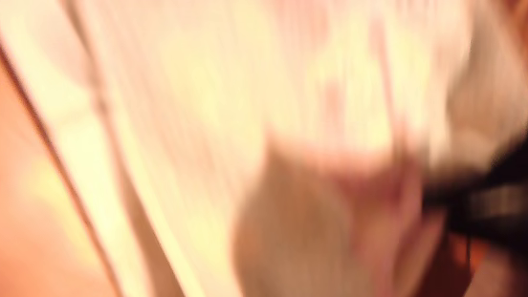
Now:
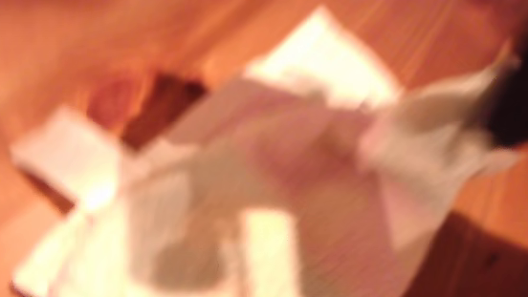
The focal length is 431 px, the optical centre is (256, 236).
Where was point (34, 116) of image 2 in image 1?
out of view
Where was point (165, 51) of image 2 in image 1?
out of view
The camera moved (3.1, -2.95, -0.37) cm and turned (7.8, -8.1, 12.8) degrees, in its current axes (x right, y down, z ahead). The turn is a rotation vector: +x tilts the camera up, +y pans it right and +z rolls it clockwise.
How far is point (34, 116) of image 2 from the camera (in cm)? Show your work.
Same point in image 1: out of view, so can't triangulate
Depth ≈ 18.2 cm
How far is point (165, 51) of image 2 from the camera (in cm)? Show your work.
Same point in image 1: out of view, so can't triangulate
Depth ≈ 22.1 cm
